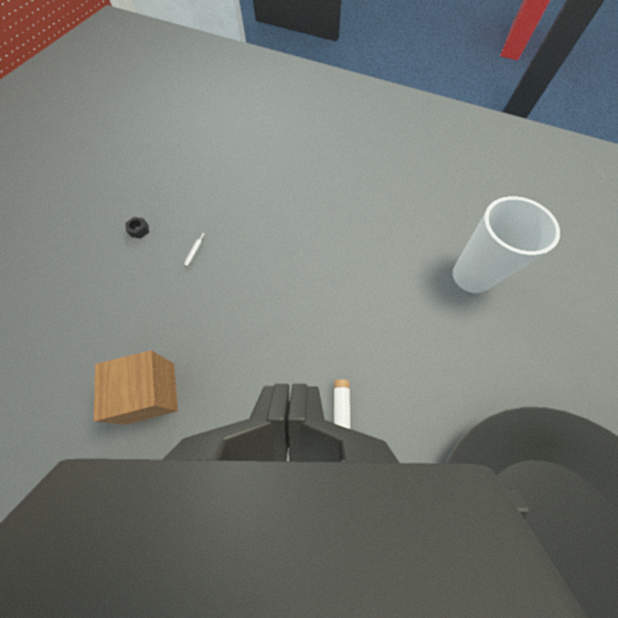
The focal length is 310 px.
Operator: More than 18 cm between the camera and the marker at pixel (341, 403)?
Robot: yes
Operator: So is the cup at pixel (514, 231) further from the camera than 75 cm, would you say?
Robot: no
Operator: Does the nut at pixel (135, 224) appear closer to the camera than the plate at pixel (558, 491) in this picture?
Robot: no
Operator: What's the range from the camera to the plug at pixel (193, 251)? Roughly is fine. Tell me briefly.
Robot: Looks like 41 cm.
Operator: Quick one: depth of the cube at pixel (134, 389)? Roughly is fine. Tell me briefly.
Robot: That's 29 cm.
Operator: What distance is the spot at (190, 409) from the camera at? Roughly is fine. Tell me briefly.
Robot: Roughly 33 cm.
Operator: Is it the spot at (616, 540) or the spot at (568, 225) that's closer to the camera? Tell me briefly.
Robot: That would be the spot at (616, 540).
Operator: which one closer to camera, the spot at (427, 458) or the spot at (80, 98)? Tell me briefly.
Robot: The spot at (427, 458) is nearer.
